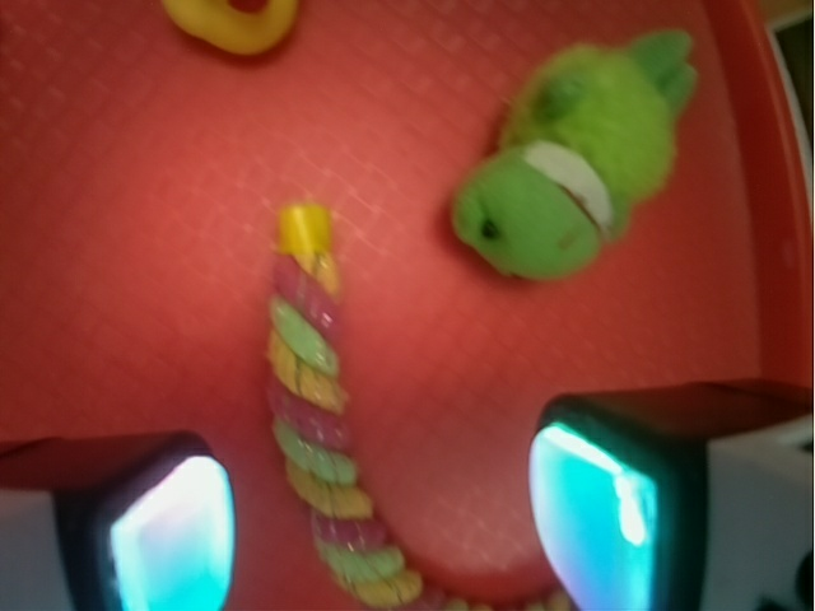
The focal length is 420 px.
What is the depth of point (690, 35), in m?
0.132
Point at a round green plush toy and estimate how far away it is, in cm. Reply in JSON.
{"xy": [573, 180], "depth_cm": 9.2}
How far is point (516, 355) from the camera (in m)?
0.127
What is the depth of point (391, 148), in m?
0.115
